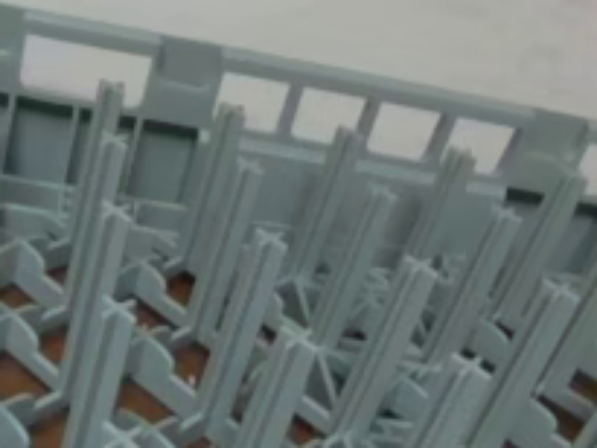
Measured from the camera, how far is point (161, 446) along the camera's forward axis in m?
0.325

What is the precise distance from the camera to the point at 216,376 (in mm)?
349

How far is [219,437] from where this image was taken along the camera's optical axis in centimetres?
34.8

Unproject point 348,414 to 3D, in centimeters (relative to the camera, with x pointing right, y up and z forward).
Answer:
(1.7, -7.3, 37.5)

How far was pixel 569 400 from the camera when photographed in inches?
17.72

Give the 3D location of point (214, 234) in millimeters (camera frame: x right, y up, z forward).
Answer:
(-37, -4, 402)

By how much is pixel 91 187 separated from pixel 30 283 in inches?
1.93

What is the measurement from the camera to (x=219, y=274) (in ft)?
1.307

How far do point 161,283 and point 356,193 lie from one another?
0.389 ft

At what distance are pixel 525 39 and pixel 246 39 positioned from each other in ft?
0.564

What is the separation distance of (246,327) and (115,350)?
81 mm

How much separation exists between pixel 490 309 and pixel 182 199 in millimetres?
160

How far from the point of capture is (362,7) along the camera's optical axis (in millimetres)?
598

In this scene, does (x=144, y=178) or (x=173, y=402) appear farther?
(x=144, y=178)

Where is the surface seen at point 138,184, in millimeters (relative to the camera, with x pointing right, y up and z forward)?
(-79, 19, 461)

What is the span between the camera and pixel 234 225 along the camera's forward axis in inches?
15.26

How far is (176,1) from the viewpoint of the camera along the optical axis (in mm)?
576

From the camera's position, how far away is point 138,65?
58.9 cm

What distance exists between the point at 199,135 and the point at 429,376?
0.498ft
